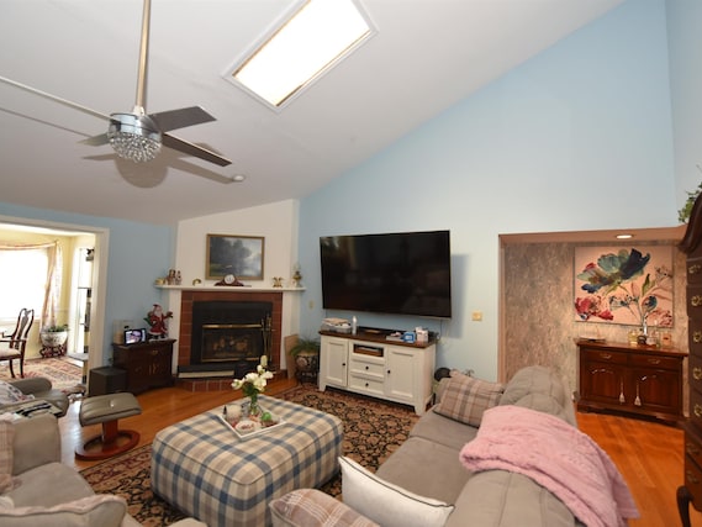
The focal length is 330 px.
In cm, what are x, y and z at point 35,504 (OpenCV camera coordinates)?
(-148, 113, 154)

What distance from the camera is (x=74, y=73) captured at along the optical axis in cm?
203

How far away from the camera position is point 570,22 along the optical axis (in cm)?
322

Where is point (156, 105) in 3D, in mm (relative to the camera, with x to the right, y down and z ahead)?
(-1427, -1156, 2408)

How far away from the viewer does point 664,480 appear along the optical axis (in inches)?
97.3

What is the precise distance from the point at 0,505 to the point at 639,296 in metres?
5.35

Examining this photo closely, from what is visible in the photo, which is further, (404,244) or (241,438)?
(404,244)

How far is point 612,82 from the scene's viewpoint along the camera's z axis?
3187 mm

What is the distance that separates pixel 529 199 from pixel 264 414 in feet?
10.7

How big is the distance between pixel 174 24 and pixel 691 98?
146 inches

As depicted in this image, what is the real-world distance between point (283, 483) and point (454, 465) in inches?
38.8

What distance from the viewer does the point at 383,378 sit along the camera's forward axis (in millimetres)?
3832

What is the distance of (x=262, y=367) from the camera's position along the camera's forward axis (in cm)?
235

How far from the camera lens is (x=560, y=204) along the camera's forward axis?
335 cm

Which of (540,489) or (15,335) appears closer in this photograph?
(540,489)

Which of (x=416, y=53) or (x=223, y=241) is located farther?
(x=223, y=241)

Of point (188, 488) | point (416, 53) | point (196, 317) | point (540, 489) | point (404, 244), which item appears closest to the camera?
point (540, 489)

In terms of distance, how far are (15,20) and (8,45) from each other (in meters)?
0.18

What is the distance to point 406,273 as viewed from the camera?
12.7 ft

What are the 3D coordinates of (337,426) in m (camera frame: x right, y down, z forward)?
(-0.10, 1.20, 2.41)

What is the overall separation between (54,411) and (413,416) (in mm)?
3172

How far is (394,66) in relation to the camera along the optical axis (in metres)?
2.89

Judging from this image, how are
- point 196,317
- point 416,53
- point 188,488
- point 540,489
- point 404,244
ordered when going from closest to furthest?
point 540,489, point 188,488, point 416,53, point 404,244, point 196,317
